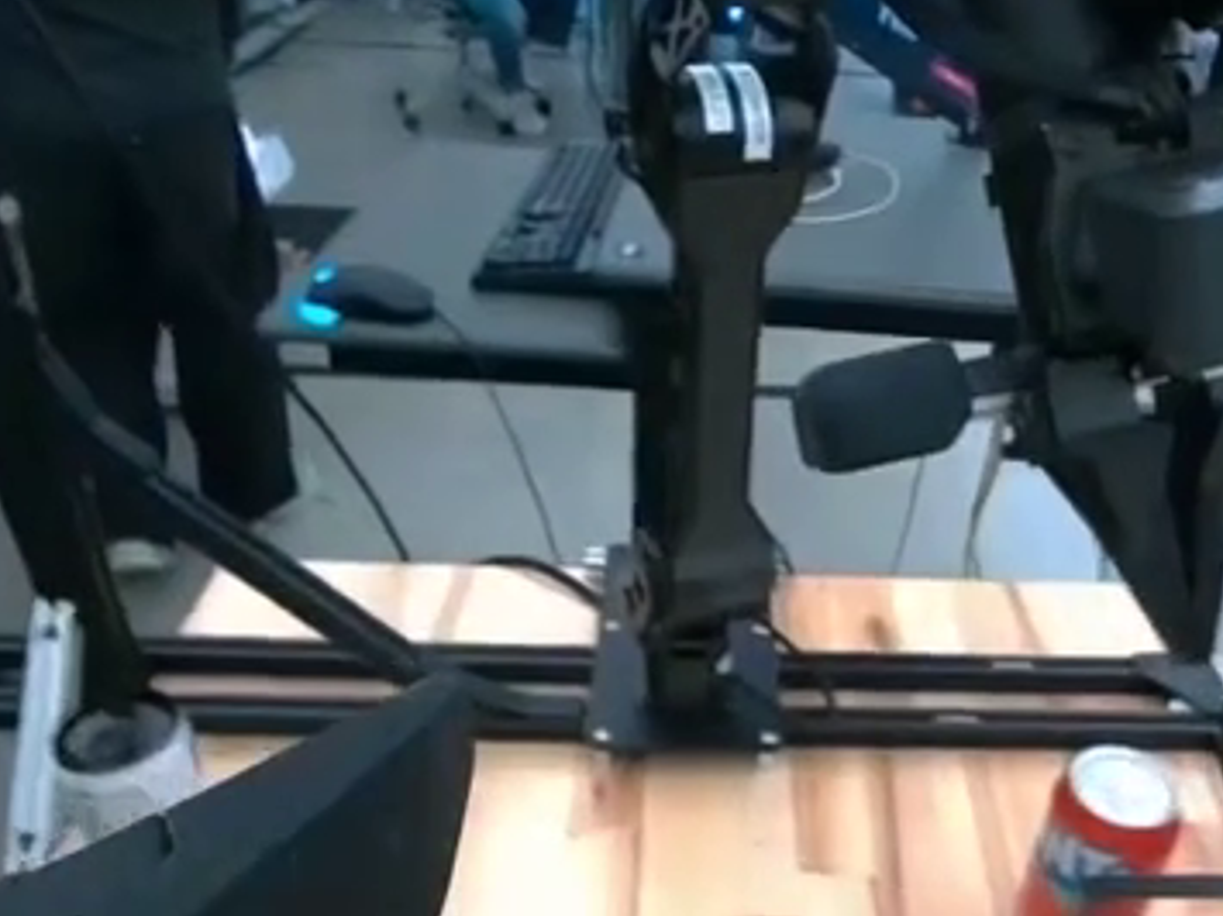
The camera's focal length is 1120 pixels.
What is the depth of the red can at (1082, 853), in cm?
54.0
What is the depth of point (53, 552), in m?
0.629
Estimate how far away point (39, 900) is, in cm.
6.2
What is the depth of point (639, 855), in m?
0.664
